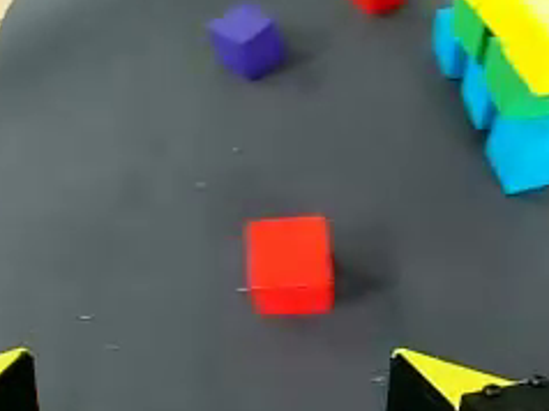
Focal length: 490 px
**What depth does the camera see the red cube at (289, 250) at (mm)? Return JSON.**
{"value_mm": 185}

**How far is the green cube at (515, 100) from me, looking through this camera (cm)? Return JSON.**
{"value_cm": 19.2}

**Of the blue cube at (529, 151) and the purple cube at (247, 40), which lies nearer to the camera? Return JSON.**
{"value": "blue cube"}

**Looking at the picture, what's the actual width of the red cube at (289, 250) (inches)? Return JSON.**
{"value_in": 1.2}

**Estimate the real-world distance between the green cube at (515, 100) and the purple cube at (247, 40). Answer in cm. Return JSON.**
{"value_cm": 14.6}

